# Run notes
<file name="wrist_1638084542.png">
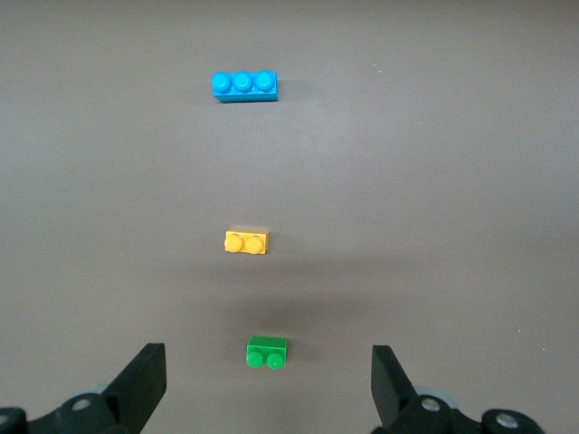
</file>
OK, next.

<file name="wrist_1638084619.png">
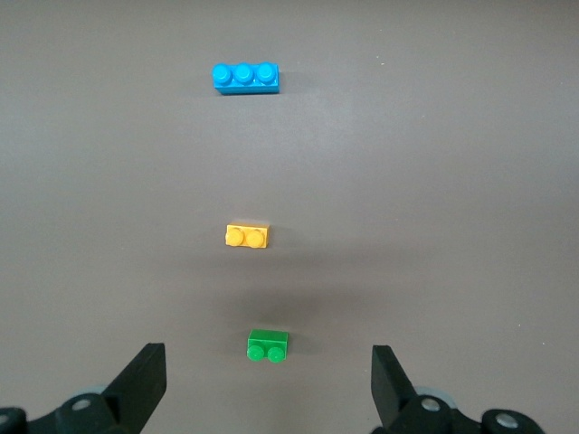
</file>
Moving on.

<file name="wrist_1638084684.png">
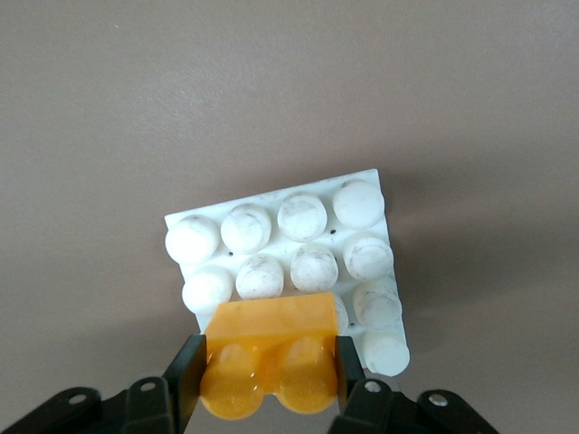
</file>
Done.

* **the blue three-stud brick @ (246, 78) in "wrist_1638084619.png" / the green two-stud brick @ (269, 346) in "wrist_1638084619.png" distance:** 0.412 metres.
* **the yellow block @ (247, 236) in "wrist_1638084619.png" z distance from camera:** 0.528 metres.
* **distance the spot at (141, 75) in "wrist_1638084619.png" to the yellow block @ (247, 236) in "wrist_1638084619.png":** 0.305 metres.
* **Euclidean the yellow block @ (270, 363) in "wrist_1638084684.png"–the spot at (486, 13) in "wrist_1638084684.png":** 0.207 metres.
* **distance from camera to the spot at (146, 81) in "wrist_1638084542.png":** 0.555 metres.
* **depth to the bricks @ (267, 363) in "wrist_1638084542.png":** 0.550 metres.
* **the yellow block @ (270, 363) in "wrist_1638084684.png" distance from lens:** 0.149 metres.
